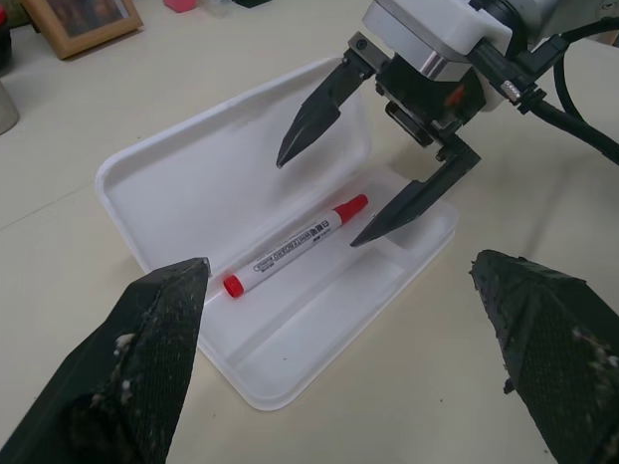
Can you tell how far the red marker at pixel (x=297, y=247) is from the camera? Reply in plain English. Answer: 10.6 inches or so.
quick q: pixel (x=147, y=215) farther from cam than pixel (x=340, y=195)? Answer: No
How far off is pixel (x=216, y=157) from whoever took this picture? Reply in plain English. Answer: The camera is 9.3 inches from pixel (x=216, y=157).
whether pixel (x=290, y=149) is farther from the viewer than pixel (x=182, y=272) Answer: Yes
Given pixel (x=490, y=10) and pixel (x=418, y=121), return the one closer to the camera. Reply in plain English. Answer: Looks like pixel (x=490, y=10).
How far do you reckon the red marker at pixel (x=297, y=247) is from pixel (x=490, y=10)? Reply in plain English. Answer: Straight line: 6.7 inches.
